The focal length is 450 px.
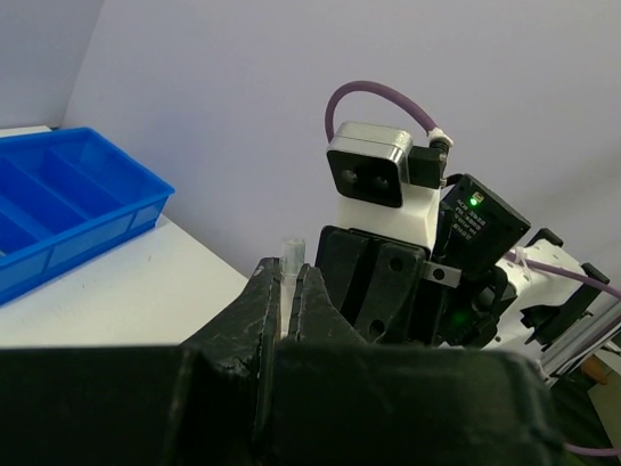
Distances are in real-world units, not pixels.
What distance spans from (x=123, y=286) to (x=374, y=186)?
515mm

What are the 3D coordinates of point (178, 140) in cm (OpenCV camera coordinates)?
(-24.8, -17.3, 83.5)

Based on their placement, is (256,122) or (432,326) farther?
(256,122)

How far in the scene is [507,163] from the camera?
68.5cm

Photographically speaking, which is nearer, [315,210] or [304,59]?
[304,59]

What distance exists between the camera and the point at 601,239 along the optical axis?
680mm

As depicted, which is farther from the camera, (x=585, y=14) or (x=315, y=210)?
(x=315, y=210)

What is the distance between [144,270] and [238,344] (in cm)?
65.9

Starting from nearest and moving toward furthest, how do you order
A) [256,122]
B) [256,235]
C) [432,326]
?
1. [432,326]
2. [256,122]
3. [256,235]

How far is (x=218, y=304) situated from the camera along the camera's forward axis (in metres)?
0.724

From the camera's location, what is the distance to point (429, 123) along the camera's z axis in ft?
0.807

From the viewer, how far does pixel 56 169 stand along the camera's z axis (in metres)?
0.706

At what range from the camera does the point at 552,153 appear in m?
0.662

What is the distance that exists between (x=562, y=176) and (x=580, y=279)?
258 millimetres

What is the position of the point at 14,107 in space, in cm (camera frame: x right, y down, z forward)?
(-52.1, -22.0, 77.4)

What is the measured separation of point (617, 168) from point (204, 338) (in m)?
0.737

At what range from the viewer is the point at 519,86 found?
0.647 metres

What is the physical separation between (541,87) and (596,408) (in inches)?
142.44

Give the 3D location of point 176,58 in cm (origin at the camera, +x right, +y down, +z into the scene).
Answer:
(-23.9, -31.0, 78.7)

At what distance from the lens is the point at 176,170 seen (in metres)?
0.855

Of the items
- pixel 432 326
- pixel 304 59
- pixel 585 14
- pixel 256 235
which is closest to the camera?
pixel 432 326

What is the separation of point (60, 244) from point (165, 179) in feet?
1.138

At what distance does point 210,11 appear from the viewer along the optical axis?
0.745 m
